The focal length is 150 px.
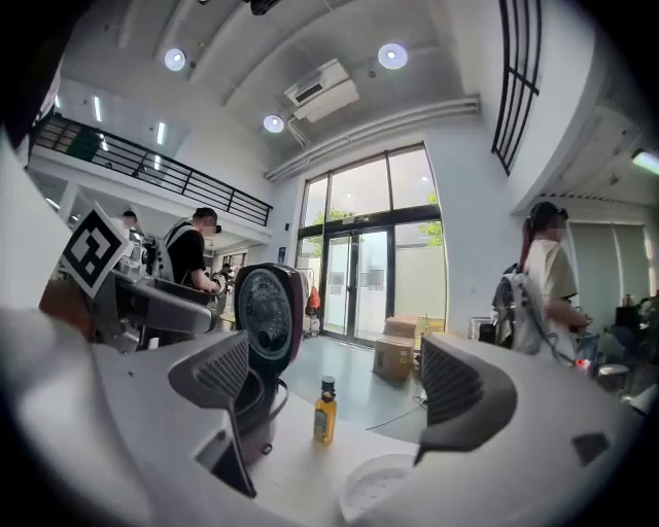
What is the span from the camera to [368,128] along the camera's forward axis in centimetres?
290.6

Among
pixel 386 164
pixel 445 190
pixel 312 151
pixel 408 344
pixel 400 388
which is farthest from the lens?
pixel 312 151

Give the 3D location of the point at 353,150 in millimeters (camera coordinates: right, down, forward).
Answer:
(589, -2787, 3435)

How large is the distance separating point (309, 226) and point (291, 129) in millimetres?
2762

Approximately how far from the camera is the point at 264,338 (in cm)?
36.4

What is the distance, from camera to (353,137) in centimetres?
316.0

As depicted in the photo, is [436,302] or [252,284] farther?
[436,302]

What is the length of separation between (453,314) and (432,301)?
43.6cm

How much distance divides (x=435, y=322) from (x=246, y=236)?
4859mm

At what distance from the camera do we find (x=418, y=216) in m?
2.64

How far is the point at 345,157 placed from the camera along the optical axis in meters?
3.66

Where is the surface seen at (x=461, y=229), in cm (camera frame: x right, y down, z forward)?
(207.4, -50.2, 200.0)

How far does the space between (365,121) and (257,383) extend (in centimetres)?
480.9

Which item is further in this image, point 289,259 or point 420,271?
point 289,259

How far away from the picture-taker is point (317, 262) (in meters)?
3.84

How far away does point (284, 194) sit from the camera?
4726 millimetres

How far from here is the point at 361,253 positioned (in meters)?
3.22

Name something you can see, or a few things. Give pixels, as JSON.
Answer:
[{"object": "tray", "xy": [375, 488]}]
